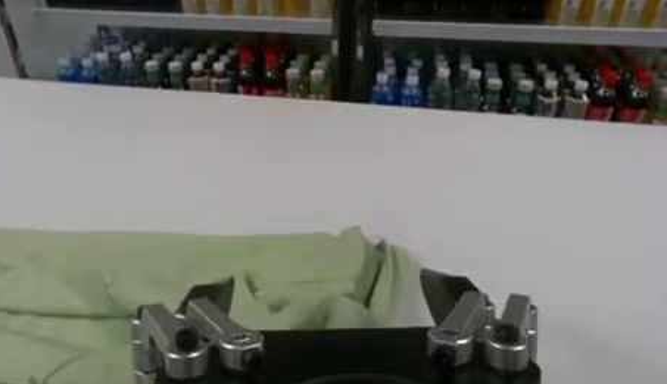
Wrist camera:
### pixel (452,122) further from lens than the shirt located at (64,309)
yes

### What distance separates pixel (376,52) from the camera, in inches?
58.4 inches, roughly.

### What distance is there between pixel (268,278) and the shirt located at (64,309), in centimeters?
Roughly 14.6 centimeters in a straight line.

